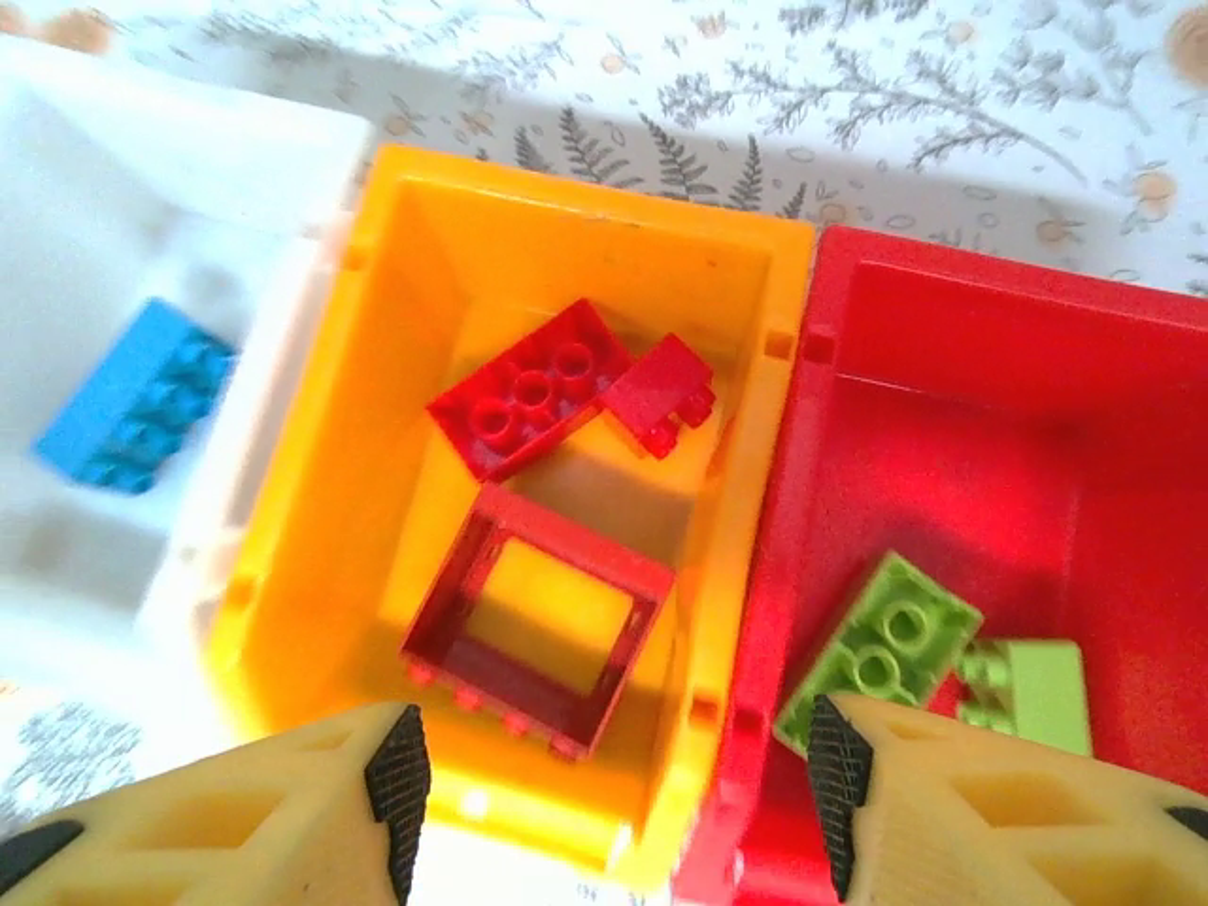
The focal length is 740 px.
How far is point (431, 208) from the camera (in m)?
0.205
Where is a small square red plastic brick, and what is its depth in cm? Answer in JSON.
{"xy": [665, 385], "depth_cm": 22.7}
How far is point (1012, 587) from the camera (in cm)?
23.8
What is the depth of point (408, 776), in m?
0.086
